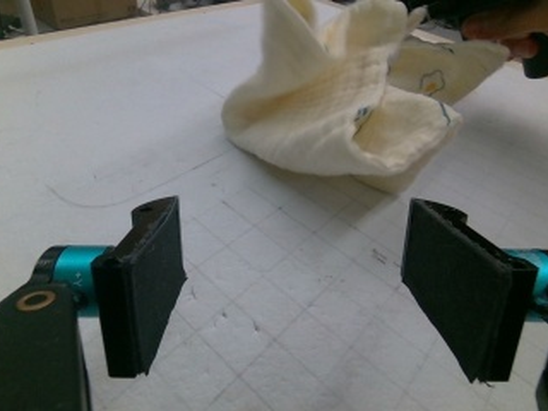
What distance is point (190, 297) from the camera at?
151 millimetres.

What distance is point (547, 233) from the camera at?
217 millimetres.

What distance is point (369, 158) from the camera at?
189 millimetres.

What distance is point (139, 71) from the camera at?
305 millimetres.

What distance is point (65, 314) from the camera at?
59 millimetres.

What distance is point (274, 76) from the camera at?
214 millimetres.

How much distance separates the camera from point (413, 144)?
200 millimetres.

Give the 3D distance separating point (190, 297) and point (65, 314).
94 millimetres.

